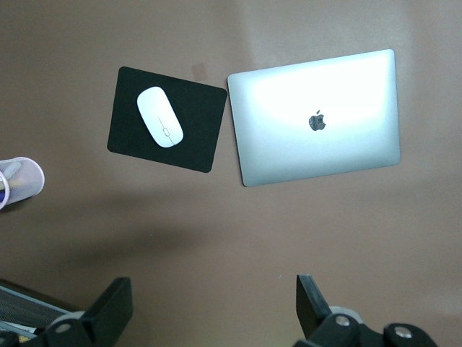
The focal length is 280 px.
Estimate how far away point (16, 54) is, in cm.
51.1
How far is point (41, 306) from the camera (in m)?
0.557
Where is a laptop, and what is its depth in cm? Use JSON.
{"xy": [315, 118], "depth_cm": 51.8}
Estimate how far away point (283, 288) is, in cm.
58.3
